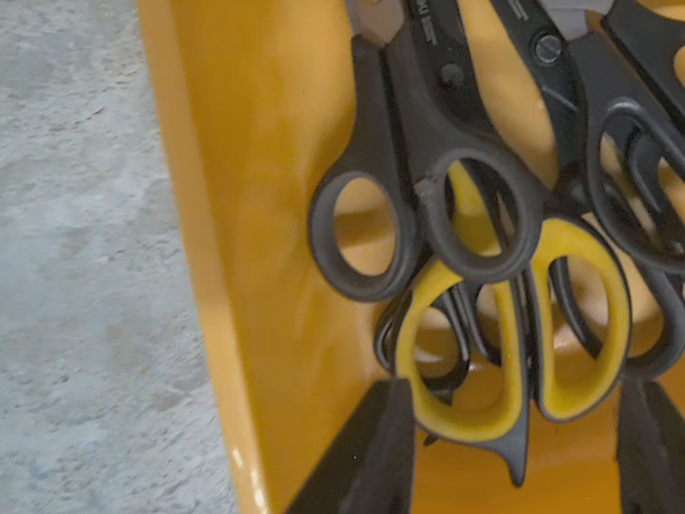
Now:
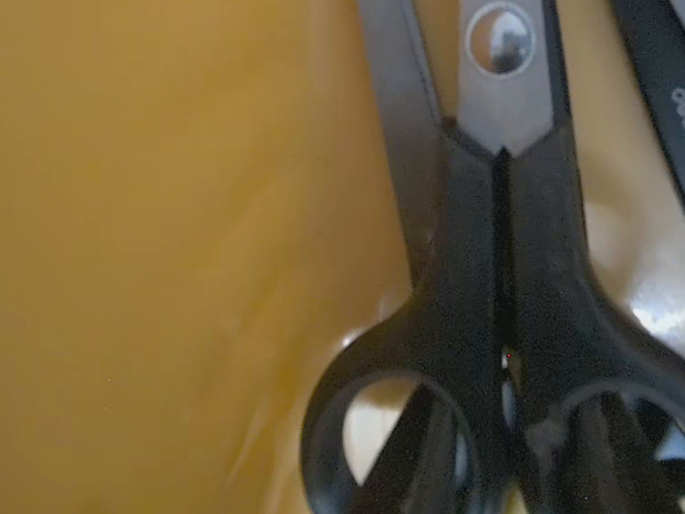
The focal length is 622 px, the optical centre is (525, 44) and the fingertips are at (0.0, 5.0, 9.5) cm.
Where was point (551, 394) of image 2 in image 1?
[426, 166]
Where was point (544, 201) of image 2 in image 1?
[403, 60]
